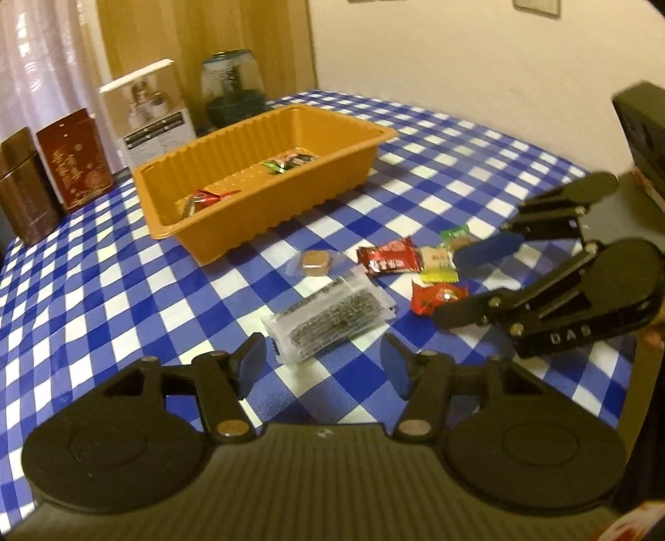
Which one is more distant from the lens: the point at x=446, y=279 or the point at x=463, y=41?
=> point at x=463, y=41
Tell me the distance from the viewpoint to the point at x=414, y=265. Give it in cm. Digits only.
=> 24.9
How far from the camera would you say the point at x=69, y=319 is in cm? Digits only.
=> 24.3
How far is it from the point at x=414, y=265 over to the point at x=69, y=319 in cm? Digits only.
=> 35.0
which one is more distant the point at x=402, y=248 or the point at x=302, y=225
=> point at x=302, y=225
